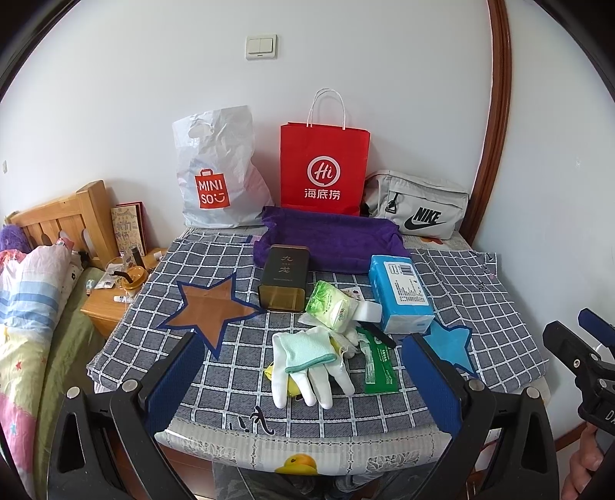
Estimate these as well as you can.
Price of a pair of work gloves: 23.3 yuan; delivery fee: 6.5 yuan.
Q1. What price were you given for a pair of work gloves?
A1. 23.3 yuan

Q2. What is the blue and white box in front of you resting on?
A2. The blue and white box is on the checkered tablecloth.

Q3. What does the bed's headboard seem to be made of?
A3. Light-coloured wood

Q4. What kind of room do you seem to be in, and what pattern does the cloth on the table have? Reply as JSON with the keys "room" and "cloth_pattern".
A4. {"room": "bedroom", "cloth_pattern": "checkered"}

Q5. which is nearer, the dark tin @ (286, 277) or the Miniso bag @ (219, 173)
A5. The dark tin.

